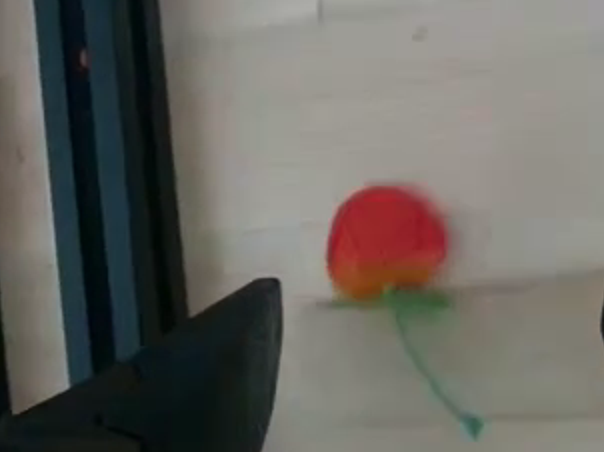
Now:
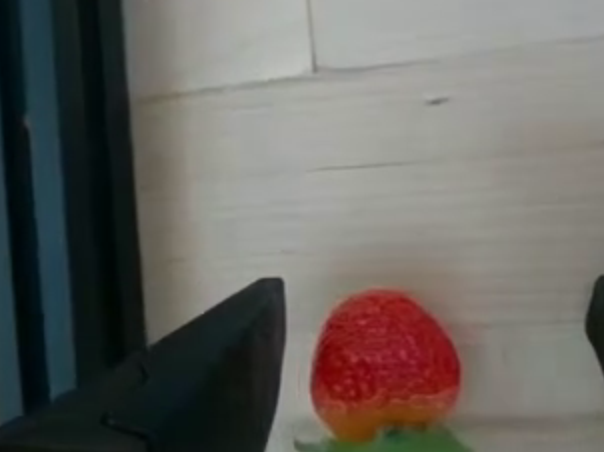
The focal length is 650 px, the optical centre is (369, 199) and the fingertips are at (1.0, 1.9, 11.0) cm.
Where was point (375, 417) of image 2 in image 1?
[379, 274]
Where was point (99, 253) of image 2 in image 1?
[150, 171]
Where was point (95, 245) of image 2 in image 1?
[147, 164]
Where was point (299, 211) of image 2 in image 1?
[306, 127]
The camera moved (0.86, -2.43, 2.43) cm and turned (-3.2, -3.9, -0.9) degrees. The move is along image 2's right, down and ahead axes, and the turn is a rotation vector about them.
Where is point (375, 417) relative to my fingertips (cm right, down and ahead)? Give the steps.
In image 1: (379, 274)
Lens distortion: small
Corrected for the turn = (379, 274) rotated by (3.2, 3.9, 0.9) degrees = (422, 238)
Disparity in y = 238 - 417 = -179 px
Pixels from centre = 238 - 199 = 39 px
Depth = (focal length · move down - pixels from centre · move ahead) / disparity = (650 · (-2.43) - 39 · 2.43) / (-179) = (-1579.5 - 94.77) / (-179) = -1674.27 / (-179) = 9.4 cm
Right of the camera = (x - centre x) · depth / focal length = (375 - 369) · 9.4 / 650 = 0.1 cm
Down from the camera = (y - centre y) · depth / focal length = (417 - 199) · 9.4 / 650 = 3.2 cm
Offset = (right, down, depth) - fingertips = (0.1, 3.2, 9.4) - (1.0, 1.9, 11.0) = (-0.9, 1.3, -1.6) cm
Between the fingers? yes
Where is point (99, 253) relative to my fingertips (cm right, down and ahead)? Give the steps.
In image 1: (150, 171)
Lens distortion: small
Corrected for the turn = (150, 171) rotated by (3.2, 3.9, 0.9) degrees = (198, 132)
Disparity in y = 132 - 253 = -121 px
Pixels from centre = 132 - 199 = -67 px
Depth = (focal length · move down - pixels from centre · move ahead) / disparity = (650 · (-2.43) - (-67) · 2.43) / (-121) = (-1579.5 - (-162.81)) / (-121) = -1416.69 / (-121) = 11.7 cm
Right of the camera = (x - centre x) · depth / focal length = (99 - 369) · 11.7 / 650 = -4.9 cm
Down from the camera = (y - centre y) · depth / focal length = (253 - 199) · 11.7 / 650 = 1.0 cm
Offset = (right, down, depth) - fingertips = (-4.9, 1.0, 11.7) - (1.0, 1.9, 11.0) = (-5.9, -0.9, 0.7) cm
Between the fingers? no
